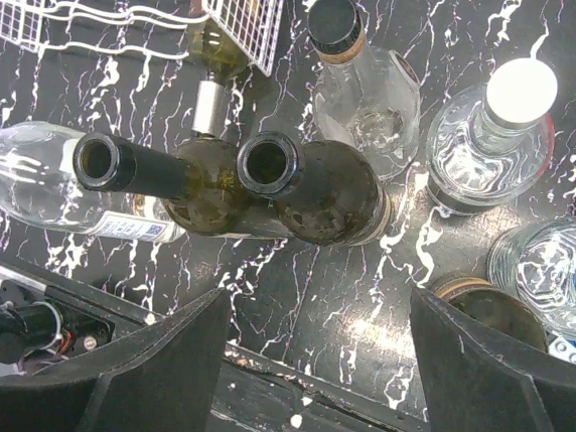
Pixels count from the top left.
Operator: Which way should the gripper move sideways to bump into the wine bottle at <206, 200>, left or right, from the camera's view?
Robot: left
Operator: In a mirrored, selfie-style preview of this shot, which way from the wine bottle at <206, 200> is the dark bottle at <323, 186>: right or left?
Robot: left
